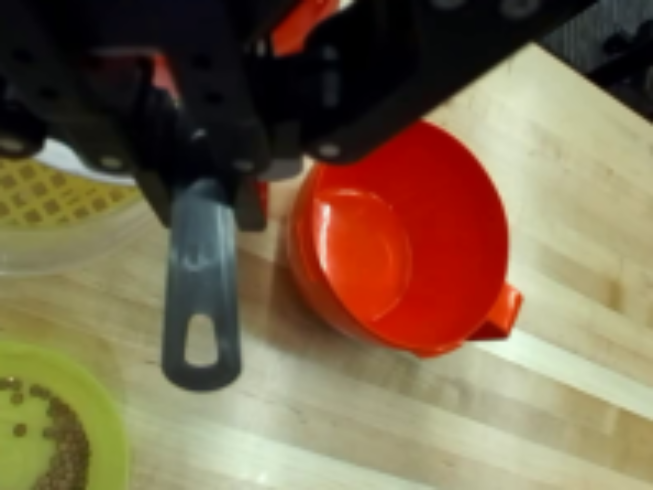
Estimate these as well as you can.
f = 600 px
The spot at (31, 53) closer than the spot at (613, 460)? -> yes
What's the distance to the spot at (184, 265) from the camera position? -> Looks like 14.2 centimetres.
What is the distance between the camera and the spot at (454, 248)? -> 40.2 centimetres or so.
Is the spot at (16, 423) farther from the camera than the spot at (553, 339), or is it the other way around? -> The spot at (553, 339) lies farther out.
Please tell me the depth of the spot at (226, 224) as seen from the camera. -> It's 14.6 centimetres away.
